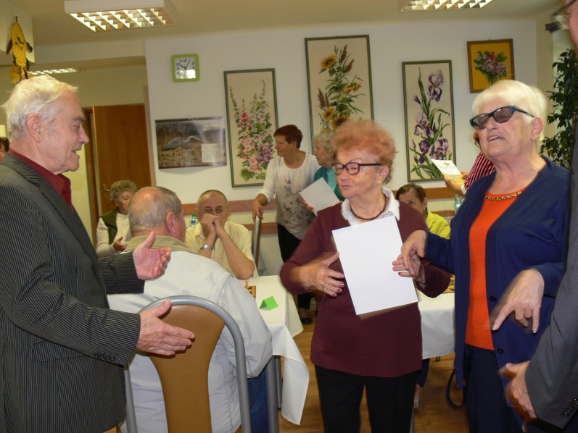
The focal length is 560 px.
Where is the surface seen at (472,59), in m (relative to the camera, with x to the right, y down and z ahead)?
(2.03, -1.73, 6.23)

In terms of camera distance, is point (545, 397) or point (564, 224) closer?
point (545, 397)

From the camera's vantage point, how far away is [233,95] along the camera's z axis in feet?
20.2

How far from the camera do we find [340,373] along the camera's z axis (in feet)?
6.33

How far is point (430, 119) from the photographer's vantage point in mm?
6261

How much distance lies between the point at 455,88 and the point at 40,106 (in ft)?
18.0

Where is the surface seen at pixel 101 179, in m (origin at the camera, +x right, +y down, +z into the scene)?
(-2.70, -0.54, 8.12)

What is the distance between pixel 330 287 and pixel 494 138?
2.30 ft

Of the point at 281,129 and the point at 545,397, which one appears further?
the point at 281,129

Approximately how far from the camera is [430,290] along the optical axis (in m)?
2.00

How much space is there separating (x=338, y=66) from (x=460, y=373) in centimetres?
481

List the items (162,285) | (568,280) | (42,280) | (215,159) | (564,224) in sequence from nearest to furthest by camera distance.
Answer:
1. (568,280)
2. (42,280)
3. (564,224)
4. (162,285)
5. (215,159)

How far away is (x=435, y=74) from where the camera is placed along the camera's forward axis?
621 cm

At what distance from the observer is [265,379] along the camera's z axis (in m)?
2.30

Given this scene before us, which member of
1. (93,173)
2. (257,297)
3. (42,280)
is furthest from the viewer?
(93,173)

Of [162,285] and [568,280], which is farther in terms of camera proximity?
[162,285]

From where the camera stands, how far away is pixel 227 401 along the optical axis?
1.95 m

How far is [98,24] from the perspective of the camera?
525 cm

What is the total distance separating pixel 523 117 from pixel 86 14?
14.2ft

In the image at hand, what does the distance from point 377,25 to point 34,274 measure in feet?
18.2

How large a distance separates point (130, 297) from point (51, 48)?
5484 mm

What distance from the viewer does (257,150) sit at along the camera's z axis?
6211mm

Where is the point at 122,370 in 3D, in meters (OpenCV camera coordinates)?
(-0.50, 0.46, 1.69)
